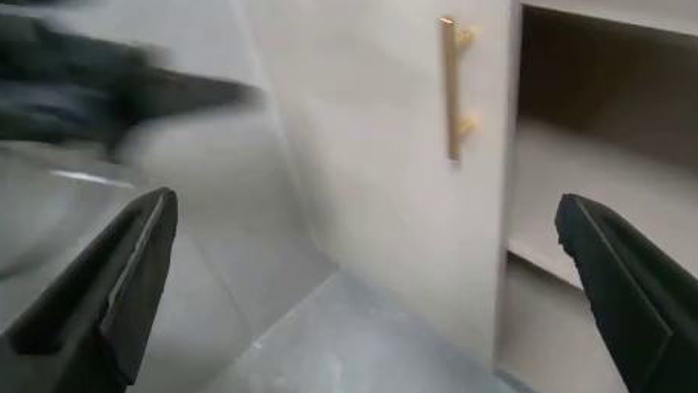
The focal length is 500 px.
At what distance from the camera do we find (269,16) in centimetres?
63.6

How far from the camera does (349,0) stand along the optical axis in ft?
1.666

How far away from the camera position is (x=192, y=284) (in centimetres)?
88.4

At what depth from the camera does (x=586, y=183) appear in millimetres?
678

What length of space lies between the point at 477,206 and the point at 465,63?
0.180 meters

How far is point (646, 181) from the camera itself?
668mm

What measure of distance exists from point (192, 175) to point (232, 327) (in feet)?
1.206

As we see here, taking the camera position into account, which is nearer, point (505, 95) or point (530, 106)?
point (505, 95)

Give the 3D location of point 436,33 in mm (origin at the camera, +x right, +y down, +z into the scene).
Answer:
(77, -144, 454)

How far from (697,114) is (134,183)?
2.662ft

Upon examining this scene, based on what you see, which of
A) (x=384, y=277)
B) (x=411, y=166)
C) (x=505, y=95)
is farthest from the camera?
(x=384, y=277)

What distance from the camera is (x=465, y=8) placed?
41.5 cm

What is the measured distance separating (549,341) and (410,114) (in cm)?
49.0

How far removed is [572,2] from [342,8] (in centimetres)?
23.4

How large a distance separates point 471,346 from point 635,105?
43.8 centimetres

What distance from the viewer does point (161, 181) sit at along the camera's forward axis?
29.63 inches

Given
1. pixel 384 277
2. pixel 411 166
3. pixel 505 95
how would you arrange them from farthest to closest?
pixel 384 277, pixel 411 166, pixel 505 95

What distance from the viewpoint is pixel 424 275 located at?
0.780m

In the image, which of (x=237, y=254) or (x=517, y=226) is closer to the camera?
(x=517, y=226)

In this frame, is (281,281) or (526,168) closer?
(526,168)

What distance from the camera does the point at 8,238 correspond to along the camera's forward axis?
638 mm

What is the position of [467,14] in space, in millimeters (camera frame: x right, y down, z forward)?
(96, -148, 420)

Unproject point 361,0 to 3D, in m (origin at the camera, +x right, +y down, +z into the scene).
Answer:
(0.012, -0.189, 0.495)
